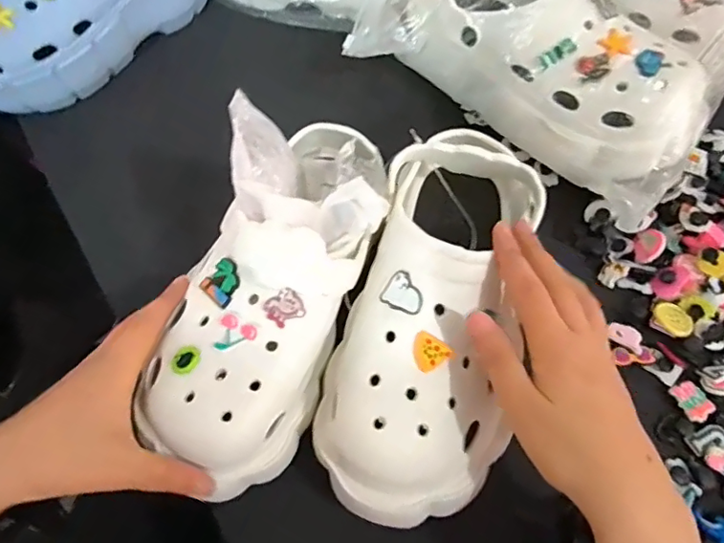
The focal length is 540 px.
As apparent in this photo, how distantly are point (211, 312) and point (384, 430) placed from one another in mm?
129

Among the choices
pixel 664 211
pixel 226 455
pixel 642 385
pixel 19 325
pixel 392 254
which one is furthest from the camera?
pixel 19 325

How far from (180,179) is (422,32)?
0.24m

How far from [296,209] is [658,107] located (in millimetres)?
287

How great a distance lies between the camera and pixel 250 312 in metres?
0.33

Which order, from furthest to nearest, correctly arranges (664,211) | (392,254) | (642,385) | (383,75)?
(383,75) > (664,211) > (642,385) > (392,254)

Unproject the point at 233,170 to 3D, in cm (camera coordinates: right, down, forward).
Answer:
(-7.6, -5.9, 31.5)

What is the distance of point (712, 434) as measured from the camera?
39.1 cm

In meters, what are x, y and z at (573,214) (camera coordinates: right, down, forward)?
(0.180, -0.048, 0.473)

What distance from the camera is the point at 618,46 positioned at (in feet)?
1.38

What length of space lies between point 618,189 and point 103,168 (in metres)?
0.42

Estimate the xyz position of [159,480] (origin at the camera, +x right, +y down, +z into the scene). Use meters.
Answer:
(-0.117, 0.121, 0.306)

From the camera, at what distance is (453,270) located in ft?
1.09

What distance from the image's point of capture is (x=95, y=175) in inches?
17.95

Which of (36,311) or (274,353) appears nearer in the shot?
(274,353)

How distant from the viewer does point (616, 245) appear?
449mm

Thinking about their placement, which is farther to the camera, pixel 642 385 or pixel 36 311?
pixel 36 311

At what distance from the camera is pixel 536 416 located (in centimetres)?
28.2

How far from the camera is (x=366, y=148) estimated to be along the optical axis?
15.39 inches

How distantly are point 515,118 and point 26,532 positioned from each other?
0.46 meters

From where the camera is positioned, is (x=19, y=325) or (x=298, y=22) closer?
(x=298, y=22)

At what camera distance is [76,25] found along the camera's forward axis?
44.9cm
